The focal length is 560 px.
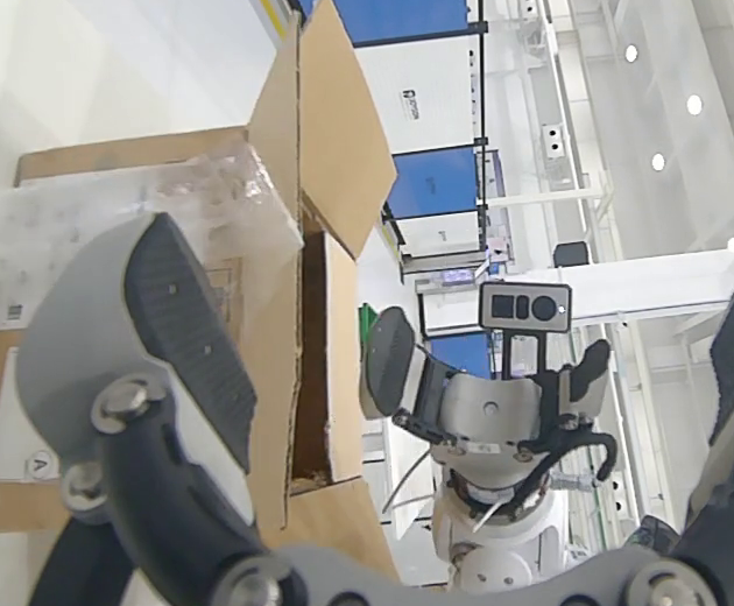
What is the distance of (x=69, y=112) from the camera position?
44.3cm

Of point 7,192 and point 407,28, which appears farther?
point 407,28

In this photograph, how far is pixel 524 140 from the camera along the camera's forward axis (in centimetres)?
641.2

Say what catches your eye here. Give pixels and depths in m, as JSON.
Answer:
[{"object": "box", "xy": [318, 139], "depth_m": 0.454}]

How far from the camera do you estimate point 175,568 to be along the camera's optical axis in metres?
0.073

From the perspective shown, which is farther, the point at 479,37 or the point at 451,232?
the point at 451,232

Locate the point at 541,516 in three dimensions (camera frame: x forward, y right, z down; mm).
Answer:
(380, 117, 145)

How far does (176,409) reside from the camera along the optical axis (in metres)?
0.086

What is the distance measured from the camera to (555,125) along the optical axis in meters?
6.429

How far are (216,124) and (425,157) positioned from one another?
2434 millimetres

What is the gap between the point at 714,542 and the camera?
6.2 centimetres

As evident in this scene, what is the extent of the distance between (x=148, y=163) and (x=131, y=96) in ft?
0.586

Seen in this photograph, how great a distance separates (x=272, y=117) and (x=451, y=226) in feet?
17.488

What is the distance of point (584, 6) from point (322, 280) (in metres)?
7.541

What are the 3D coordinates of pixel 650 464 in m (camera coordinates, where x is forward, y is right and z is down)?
(6.083, 3.173, 1.849)

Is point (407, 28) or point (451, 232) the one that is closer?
point (407, 28)

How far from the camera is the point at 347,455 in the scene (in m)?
0.539

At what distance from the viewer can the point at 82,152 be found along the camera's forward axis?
391mm
